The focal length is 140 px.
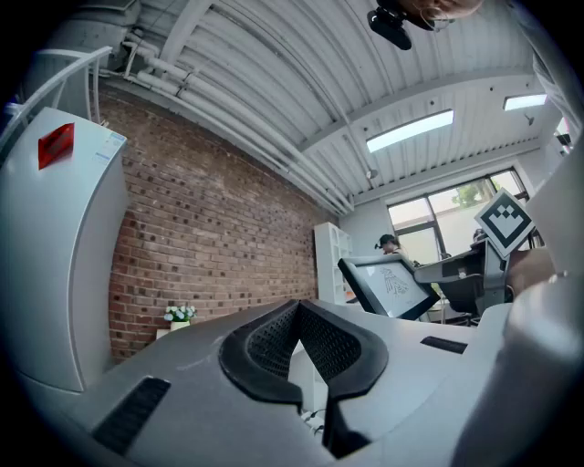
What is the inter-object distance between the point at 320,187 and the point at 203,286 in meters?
1.977

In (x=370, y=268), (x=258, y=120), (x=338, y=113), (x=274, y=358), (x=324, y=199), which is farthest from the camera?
(x=324, y=199)

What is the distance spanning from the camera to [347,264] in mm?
171

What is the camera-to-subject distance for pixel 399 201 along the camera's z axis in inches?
101.67

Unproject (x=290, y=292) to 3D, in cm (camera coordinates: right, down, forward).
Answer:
(-4.2, 68.1, 150.5)

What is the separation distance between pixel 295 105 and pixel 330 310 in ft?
6.230

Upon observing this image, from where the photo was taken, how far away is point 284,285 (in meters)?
1.461

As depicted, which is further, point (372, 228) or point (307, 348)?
point (372, 228)

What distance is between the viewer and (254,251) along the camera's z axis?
50.40 inches

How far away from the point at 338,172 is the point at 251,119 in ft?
5.688

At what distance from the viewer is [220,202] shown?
3.664 ft

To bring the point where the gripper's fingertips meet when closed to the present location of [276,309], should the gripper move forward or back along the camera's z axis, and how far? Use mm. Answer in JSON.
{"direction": "back", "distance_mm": 20}

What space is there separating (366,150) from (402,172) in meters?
1.105

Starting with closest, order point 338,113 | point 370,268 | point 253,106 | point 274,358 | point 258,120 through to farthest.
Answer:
1. point 274,358
2. point 370,268
3. point 258,120
4. point 253,106
5. point 338,113

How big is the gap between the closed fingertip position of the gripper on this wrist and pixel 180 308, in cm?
95.6

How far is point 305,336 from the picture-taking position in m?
0.092

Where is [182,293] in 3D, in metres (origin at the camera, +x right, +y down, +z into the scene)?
(-0.757, 0.409, 0.739)

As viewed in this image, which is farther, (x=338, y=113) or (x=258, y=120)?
(x=338, y=113)

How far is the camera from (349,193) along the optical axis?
2.893m

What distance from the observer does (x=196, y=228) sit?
0.922m

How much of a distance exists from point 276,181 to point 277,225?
629 millimetres

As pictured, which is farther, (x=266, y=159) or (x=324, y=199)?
(x=324, y=199)

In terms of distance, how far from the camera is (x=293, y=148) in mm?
1426

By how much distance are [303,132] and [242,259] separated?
5.630 feet

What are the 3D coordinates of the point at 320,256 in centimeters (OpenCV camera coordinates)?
(37.3, 34.0, 192.0)

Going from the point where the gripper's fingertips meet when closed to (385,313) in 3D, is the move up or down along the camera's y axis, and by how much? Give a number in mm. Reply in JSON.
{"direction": "down", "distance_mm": 30}

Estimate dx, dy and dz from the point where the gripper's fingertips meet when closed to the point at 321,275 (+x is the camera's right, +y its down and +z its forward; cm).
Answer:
(36.8, 54.3, 173.0)
